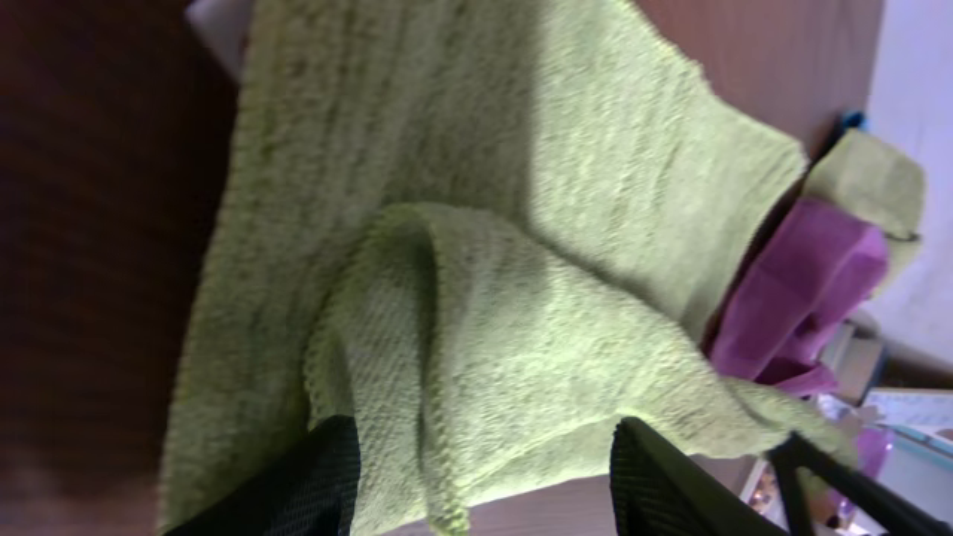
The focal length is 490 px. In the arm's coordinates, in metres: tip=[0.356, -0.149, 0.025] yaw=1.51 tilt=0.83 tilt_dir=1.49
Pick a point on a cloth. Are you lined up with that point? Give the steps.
Cloth: pixel (815, 273)
Going straight down, the gripper lands at: (431, 408)
Offset right in the image ~ 0.333 m
Offset up in the image ~ -0.081 m, ignoring height (the point only appears above the landing spot because of the viewpoint)
Image right, in the arm's axes = (cos(yaw), sin(yaw)) = (cos(1.51), sin(1.51)) = (0.061, 0.998)
Image up, in the arm's axes = (-sin(yaw), cos(yaw)) = (-0.998, 0.061)
Move = offset right * image right + offset up * image up = 0.333 * (0.061, 0.998) + (-0.081) * (-0.998, 0.061) = (0.101, 0.327) m
Target = tip + move = (0.356, -0.149) + (0.101, 0.327) = (0.457, 0.178) m
Length of the move = sqrt(0.101**2 + 0.327**2) = 0.342 m
Lined up (within 0.02 m)? 0.342 >= 0.02, so no
